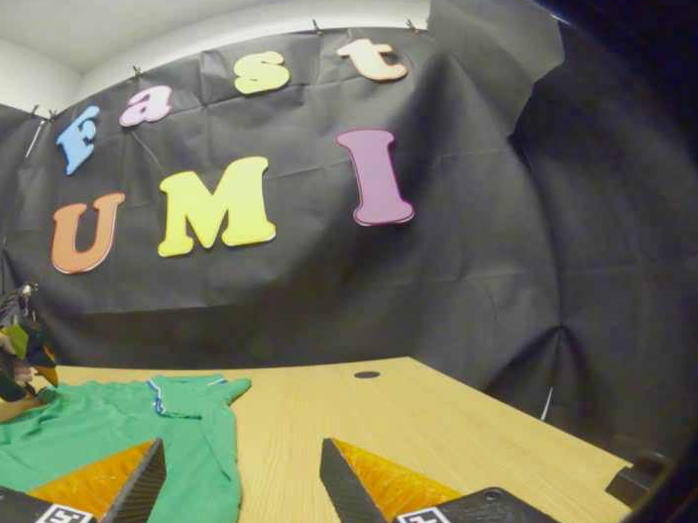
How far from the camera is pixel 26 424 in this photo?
0.203 metres

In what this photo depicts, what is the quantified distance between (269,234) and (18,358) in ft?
2.186

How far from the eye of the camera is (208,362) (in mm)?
754

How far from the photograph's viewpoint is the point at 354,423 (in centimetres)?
35.9

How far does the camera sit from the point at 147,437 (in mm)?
275

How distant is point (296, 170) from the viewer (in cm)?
85.7

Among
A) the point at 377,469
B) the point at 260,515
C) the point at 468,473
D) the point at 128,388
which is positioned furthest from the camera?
the point at 128,388

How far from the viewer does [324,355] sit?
791mm

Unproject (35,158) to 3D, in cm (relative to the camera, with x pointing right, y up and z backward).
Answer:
(-131.1, 63.8, -81.9)

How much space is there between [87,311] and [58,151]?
0.886 meters

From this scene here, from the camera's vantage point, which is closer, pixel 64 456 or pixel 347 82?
pixel 64 456

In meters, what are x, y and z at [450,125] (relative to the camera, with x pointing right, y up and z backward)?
(0.339, 0.464, -0.836)

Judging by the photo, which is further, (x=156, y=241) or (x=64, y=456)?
(x=156, y=241)

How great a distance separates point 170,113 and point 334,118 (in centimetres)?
60.2

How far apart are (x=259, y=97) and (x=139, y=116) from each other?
0.487 meters

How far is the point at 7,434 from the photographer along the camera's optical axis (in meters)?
0.158

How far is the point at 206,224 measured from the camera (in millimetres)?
823

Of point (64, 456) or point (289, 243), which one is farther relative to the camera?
point (289, 243)

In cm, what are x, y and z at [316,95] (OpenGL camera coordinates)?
(-5.3, 62.7, -91.5)

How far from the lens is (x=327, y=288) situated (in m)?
0.802

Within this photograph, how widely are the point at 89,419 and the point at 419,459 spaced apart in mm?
458

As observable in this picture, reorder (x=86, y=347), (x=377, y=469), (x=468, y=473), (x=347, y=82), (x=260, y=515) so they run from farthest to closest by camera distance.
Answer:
1. (x=347, y=82)
2. (x=86, y=347)
3. (x=468, y=473)
4. (x=260, y=515)
5. (x=377, y=469)

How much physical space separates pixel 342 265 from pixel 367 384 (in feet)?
1.174
